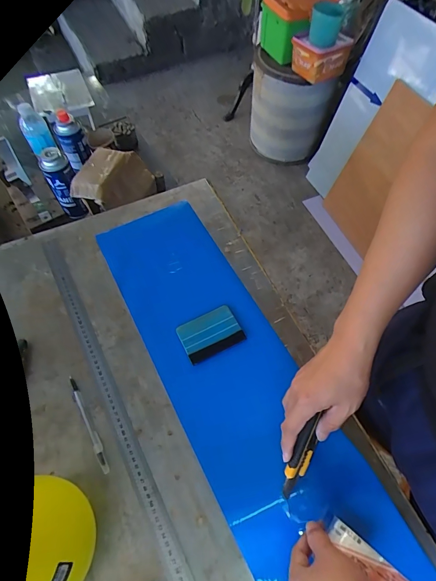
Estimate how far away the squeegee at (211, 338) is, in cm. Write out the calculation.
Edge pixels: (183, 348), (237, 321)
True span across the line of sight: about 10.1 cm
Span in pixels = sqrt((237 - 183)^2 + (348 - 321)^2) = 60 px
Focal length: about 350 px
Distance from the camera = focal length * true span / span in pixels = 350 * 10.1 / 60 = 58.9 cm
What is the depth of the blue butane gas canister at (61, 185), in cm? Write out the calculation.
Edge pixels: (45, 148), (81, 218)
True span across the line of sight: about 19.2 cm
Span in pixels = sqrt((81 - 45)^2 + (218 - 148)^2) = 79 px
Distance from the camera = focal length * true span / span in pixels = 350 * 19.2 / 79 = 85.1 cm
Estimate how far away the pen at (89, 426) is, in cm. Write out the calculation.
Edge pixels: (70, 376), (108, 473)
True span across the line of sight: about 15.3 cm
Span in pixels = sqrt((108 - 70)^2 + (473 - 376)^2) = 104 px
Distance from the camera = focal length * true span / span in pixels = 350 * 15.3 / 104 = 51.5 cm
